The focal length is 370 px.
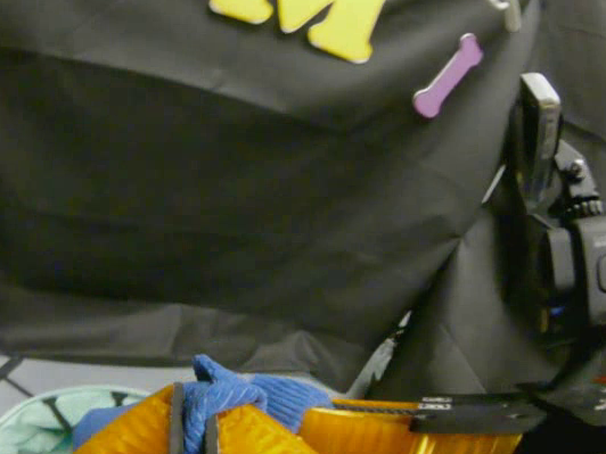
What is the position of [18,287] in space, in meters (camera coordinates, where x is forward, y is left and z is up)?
(0.712, 0.712, -0.181)

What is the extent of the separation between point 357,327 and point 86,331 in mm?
851

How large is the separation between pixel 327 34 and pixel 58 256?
0.79 metres

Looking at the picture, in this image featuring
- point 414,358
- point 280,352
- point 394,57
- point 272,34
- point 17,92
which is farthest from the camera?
point 280,352

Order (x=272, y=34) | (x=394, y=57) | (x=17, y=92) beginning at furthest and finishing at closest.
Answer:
(x=394, y=57), (x=272, y=34), (x=17, y=92)

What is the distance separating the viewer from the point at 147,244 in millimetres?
763

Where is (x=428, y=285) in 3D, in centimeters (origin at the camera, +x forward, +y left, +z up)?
(105.1, -38.9, -19.0)

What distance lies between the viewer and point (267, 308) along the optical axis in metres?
1.09

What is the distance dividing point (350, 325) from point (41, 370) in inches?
40.17

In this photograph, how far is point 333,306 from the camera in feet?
3.66

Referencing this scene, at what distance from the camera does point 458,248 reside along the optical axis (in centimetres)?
98.9

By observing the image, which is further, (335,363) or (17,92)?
(335,363)

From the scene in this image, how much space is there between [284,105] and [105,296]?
0.70 metres

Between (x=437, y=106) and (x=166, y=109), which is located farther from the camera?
(x=437, y=106)

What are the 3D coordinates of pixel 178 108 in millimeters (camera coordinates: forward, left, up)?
(586, 209, 241)

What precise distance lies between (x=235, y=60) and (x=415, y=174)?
52.7 centimetres

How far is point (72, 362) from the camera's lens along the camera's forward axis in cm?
91.5

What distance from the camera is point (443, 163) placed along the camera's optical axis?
33.98 inches

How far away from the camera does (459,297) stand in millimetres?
947

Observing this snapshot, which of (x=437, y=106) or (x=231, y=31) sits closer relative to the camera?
(x=231, y=31)

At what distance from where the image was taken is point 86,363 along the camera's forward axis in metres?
0.94

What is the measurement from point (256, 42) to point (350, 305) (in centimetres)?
86.5

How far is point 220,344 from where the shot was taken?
3.672 ft
